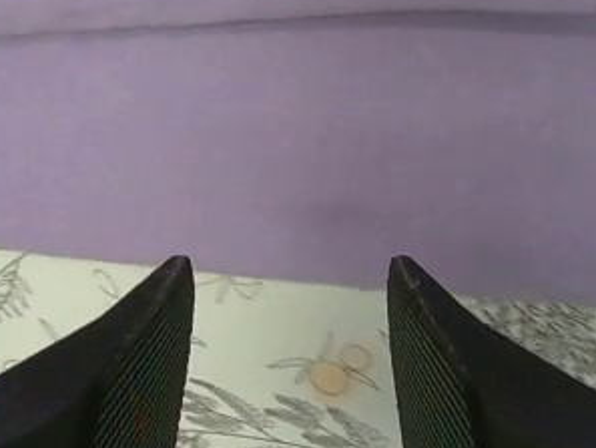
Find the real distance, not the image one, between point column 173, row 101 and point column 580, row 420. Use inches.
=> 6.4
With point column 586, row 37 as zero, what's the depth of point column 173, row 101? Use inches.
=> 1.6
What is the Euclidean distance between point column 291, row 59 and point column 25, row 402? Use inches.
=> 5.4
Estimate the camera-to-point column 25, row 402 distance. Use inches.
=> 3.2
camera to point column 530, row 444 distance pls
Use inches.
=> 2.5
